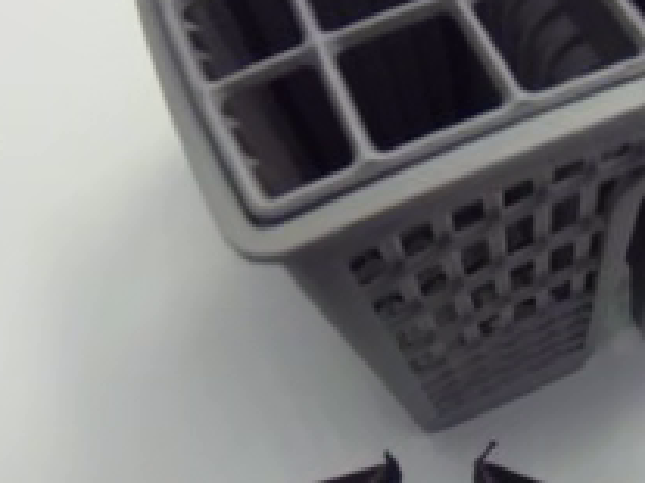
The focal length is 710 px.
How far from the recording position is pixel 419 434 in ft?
0.585

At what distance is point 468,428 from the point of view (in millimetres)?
175

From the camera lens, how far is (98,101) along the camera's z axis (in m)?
0.268

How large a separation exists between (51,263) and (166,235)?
0.047 metres

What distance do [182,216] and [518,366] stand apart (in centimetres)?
12.5

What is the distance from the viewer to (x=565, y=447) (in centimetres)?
16.6

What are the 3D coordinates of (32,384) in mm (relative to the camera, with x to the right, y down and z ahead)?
(-98, 45, 219)

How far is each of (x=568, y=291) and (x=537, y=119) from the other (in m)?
0.053

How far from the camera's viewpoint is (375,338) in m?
0.112

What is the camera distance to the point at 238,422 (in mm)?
194

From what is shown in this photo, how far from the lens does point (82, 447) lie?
0.204 meters

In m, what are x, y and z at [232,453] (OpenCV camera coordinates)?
(-0.026, 0.058, 0.190)

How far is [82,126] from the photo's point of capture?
26.4cm

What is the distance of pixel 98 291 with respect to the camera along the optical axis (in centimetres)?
22.7

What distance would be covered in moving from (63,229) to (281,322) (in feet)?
0.313

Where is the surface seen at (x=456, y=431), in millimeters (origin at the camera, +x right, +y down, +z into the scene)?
(34, 49, 176)
